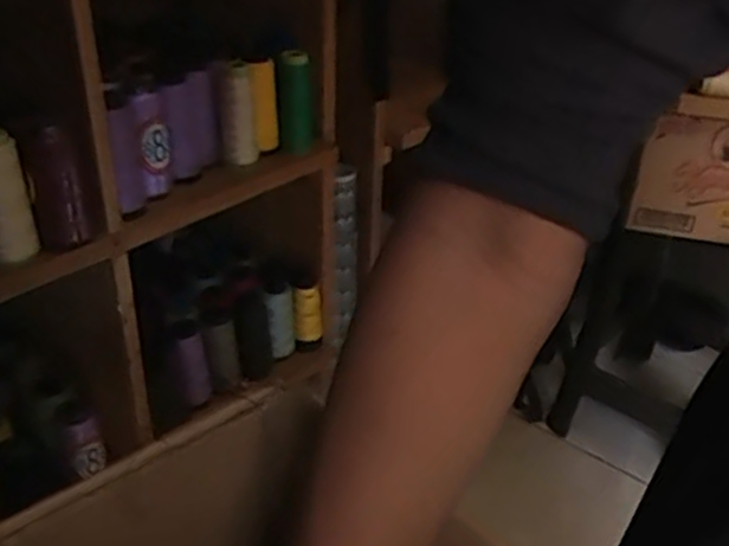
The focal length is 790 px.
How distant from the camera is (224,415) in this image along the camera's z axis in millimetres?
389

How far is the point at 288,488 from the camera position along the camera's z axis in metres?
0.44

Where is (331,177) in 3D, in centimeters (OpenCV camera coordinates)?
(-4.3, -12.8, 105.7)

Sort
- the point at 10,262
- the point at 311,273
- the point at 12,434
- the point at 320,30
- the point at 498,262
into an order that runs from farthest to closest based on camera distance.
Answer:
the point at 311,273 > the point at 320,30 > the point at 12,434 > the point at 10,262 > the point at 498,262

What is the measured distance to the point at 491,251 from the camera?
28.8 centimetres

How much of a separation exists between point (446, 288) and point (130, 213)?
1.835ft

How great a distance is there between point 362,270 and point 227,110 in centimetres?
37.7

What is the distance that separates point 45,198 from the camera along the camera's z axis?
701mm

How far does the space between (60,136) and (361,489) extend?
514 millimetres

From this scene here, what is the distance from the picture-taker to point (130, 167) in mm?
777

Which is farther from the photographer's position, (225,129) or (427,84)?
(427,84)

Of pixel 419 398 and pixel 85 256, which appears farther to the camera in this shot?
pixel 85 256

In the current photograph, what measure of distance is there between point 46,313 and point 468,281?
0.82m

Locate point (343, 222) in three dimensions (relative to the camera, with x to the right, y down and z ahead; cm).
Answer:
(-2.9, -7.1, 110.7)

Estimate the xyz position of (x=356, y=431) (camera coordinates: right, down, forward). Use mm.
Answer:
(-3, 61, 300)

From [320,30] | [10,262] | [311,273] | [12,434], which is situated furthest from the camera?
[311,273]

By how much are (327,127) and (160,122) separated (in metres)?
0.25

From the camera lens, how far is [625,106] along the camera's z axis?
248mm

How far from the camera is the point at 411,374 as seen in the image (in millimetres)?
294

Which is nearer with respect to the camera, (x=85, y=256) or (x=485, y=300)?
(x=485, y=300)

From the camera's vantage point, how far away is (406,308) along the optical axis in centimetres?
29.3

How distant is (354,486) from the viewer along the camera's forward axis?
0.30 m
